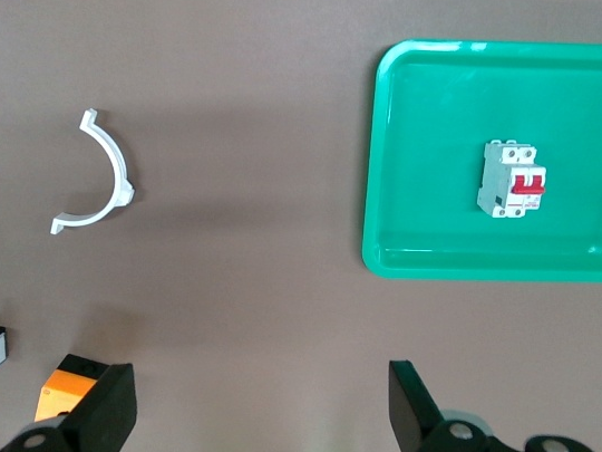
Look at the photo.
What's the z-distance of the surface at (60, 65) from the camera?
around 44.5 cm

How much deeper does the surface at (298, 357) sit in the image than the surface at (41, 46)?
around 14.2 cm

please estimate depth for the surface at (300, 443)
around 63.2 cm

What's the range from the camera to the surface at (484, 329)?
around 57.3 cm

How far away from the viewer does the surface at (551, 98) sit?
around 47.4 cm

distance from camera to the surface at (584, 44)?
around 42.8 cm

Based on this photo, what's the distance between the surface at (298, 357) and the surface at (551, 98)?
around 43.5 cm

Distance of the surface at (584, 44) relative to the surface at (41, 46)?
around 55.7 cm

